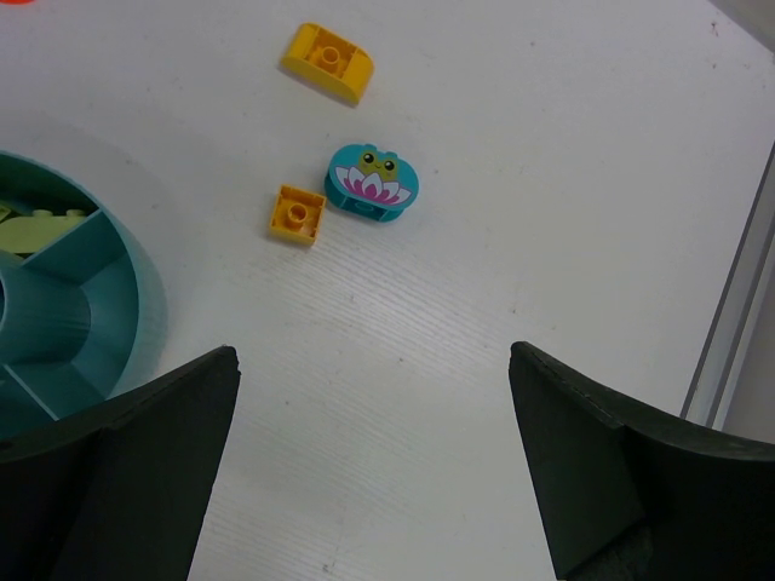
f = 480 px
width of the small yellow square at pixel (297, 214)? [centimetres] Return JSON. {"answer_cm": 3.2}
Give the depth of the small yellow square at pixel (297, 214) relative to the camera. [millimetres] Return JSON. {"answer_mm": 328}
